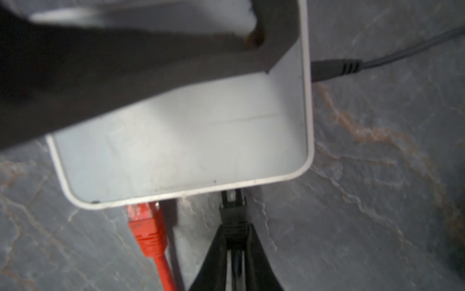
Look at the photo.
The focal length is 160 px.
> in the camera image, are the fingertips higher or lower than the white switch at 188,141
In the camera image, the fingertips appear lower than the white switch at 188,141.
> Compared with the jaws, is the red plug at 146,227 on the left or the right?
Should be left.
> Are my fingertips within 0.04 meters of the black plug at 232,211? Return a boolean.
true
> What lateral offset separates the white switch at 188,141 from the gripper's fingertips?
1.8 centimeters left, roughly.
